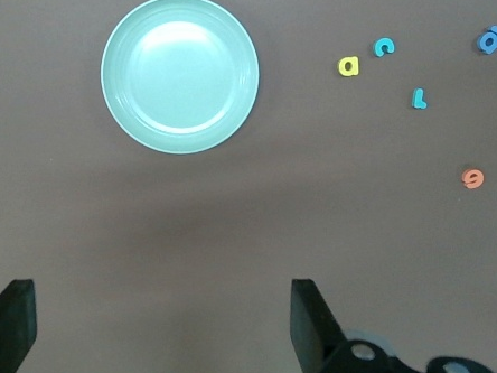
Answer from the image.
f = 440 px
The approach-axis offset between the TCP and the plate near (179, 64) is 16.0 inches.
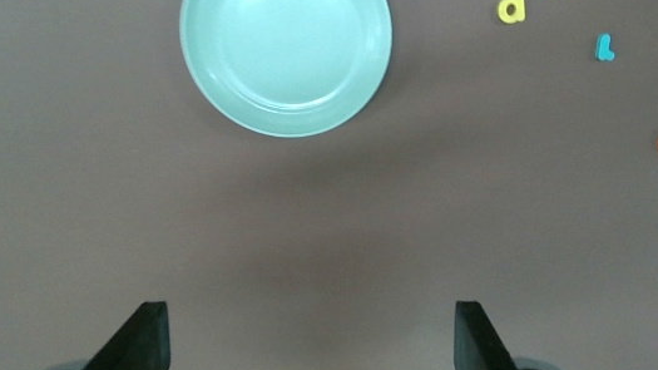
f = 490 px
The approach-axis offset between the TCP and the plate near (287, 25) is 12.7 inches.
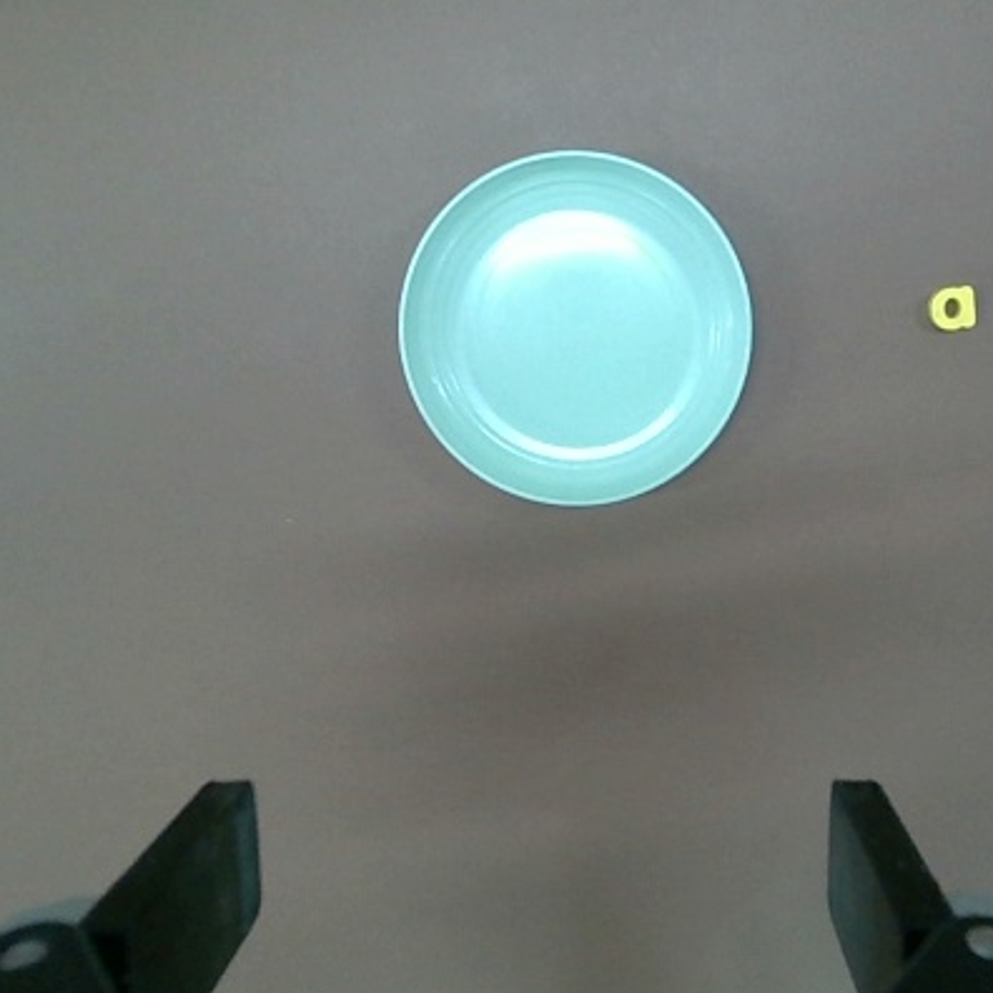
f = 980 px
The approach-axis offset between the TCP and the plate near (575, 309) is 16.0 inches.
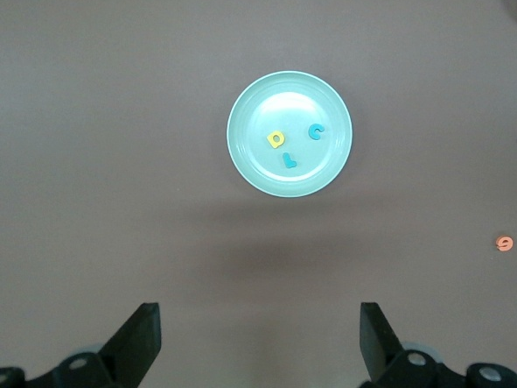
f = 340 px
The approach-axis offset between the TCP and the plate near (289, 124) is 15.7 inches.
